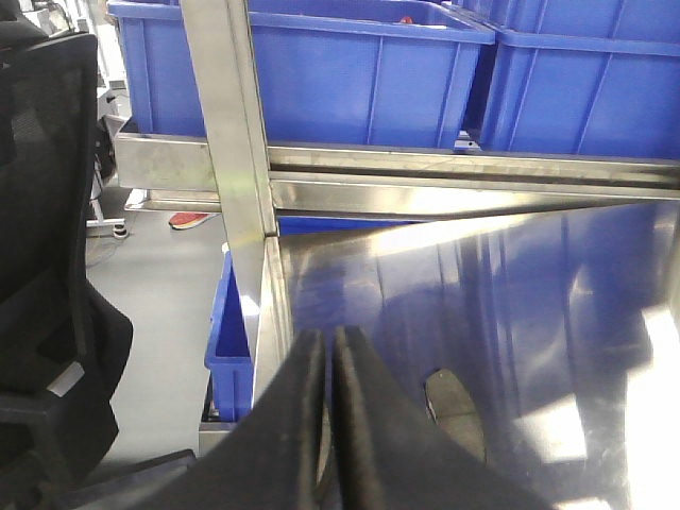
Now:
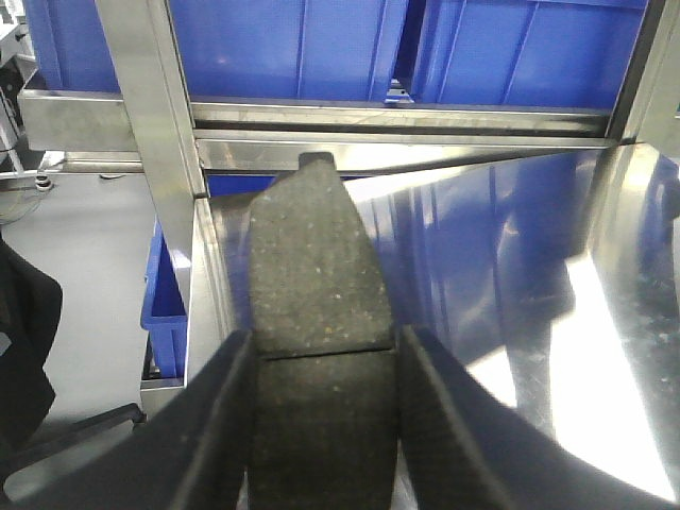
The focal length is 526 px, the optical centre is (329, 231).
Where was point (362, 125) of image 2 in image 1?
[430, 172]
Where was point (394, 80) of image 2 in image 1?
[463, 131]
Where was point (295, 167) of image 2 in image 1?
[363, 209]
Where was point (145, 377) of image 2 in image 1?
[204, 419]
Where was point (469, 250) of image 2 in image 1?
[540, 295]
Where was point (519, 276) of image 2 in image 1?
[595, 324]
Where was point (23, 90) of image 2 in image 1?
[118, 134]
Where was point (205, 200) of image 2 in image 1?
[275, 238]
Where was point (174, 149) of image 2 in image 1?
[250, 188]
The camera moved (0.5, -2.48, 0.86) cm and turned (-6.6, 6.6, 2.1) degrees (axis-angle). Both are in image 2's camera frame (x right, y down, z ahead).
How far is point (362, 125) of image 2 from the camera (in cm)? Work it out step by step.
Match in image 1: (430, 172)
Lens distortion: small
With the camera's turn undone = (430, 172) rotated by (6.6, -6.6, -2.1) degrees = (366, 108)
Disparity in y = 108 - 125 = -17 px
Pixels from centre = 108 - 231 = -123 px
Depth = (focal length × move down - pixels from centre × move ahead) / disparity = (526 × (-2.48) - (-123) × 0.86) / (-17) = (-1304.48 - (-105.78)) / (-17) = -1198.7 / (-17) = 70.5 cm
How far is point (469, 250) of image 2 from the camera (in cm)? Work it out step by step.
Match in image 1: (540, 295)
Lens distortion: small
With the camera's turn undone = (540, 295) rotated by (6.6, -6.6, -2.1) degrees = (472, 226)
Disparity in y = 226 - 250 = -24 px
Pixels from centre = 226 - 231 = -5 px
Depth = (focal length × move down - pixels from centre × move ahead) / disparity = (526 × (-2.48) - (-5) × 0.86) / (-24) = (-1304.48 - (-4.3)) / (-24) = -1300.18 / (-24) = 54.2 cm
